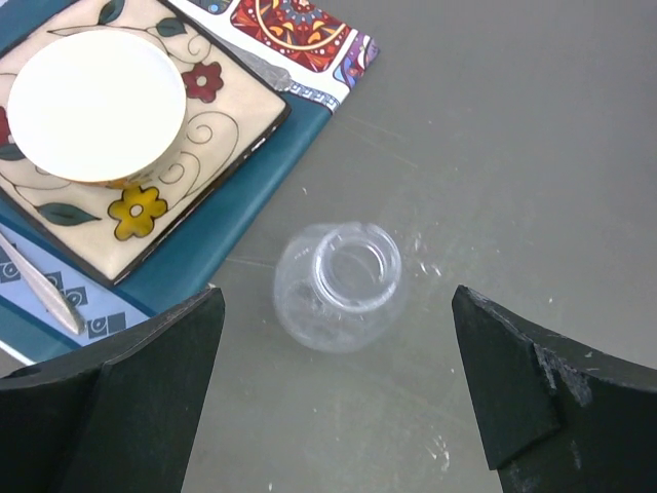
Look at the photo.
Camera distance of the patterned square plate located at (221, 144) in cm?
about 34.1 centimetres
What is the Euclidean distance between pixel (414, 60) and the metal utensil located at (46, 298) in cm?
about 38.9 centimetres
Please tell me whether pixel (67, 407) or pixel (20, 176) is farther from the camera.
pixel (20, 176)
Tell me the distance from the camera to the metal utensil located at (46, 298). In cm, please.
about 30.9 centimetres
